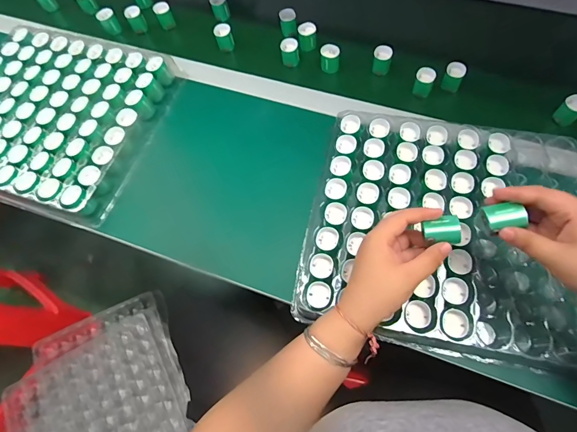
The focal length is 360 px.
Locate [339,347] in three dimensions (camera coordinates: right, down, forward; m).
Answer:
(0.052, 0.132, 0.356)

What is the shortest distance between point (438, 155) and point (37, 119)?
2.012 ft

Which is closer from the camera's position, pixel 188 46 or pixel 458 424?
pixel 458 424

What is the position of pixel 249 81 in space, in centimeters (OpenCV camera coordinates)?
(-6.5, -23.2, 62.3)

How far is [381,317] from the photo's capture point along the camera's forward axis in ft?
1.125

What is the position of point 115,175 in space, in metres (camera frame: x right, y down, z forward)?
(-0.262, -0.062, 0.564)

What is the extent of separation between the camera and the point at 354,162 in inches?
19.34

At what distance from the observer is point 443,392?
52.7 cm

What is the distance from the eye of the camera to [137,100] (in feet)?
1.895

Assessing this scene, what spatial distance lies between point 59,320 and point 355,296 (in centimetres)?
105.7

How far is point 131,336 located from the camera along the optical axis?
84.2cm

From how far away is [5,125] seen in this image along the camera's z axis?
0.592 meters

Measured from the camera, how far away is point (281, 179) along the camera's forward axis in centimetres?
63.9

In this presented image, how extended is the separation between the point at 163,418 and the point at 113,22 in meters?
0.804

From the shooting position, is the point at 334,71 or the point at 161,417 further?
the point at 161,417

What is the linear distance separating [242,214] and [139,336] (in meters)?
0.421

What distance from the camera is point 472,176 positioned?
0.454 meters

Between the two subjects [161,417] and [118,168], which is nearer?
[118,168]

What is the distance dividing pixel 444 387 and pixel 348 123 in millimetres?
423

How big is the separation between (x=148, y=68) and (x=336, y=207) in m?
0.395

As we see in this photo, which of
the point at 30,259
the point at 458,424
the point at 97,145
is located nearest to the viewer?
the point at 458,424

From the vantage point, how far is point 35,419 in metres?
0.798

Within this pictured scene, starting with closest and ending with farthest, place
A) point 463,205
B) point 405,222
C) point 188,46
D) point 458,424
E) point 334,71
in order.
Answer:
1. point 458,424
2. point 405,222
3. point 463,205
4. point 334,71
5. point 188,46
